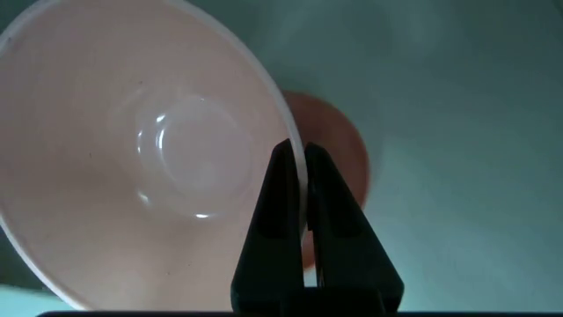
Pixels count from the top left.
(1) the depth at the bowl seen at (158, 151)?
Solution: Somewhere near 16.6 cm.
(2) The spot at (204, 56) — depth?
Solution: The camera is 12.9 cm from the spot at (204, 56).
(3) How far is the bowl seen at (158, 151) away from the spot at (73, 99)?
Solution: They're about 4.8 cm apart.
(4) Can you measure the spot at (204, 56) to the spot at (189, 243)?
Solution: Around 10.4 cm.
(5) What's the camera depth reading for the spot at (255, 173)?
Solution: About 15.5 cm from the camera.
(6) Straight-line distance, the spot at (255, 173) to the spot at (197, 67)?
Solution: 6.1 cm
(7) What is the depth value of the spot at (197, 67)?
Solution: 13.7 cm.
